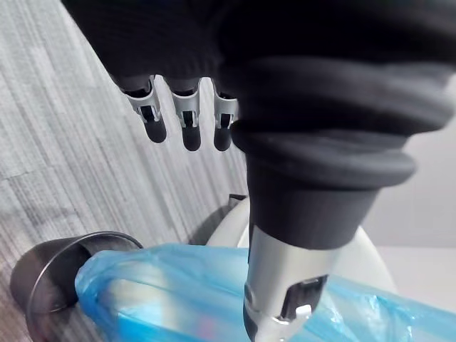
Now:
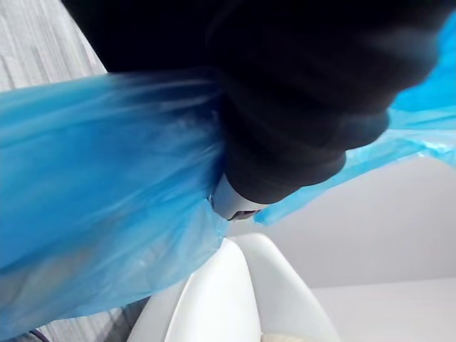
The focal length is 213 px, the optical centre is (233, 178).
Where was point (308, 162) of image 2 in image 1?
on the gripper
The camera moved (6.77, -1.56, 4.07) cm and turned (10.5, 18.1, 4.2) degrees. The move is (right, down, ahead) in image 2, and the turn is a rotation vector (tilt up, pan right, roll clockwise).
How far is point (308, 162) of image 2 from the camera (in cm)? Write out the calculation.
Match in image 1: it moves with the camera, so can't triangulate
Estimated depth ≈ 9.7 cm
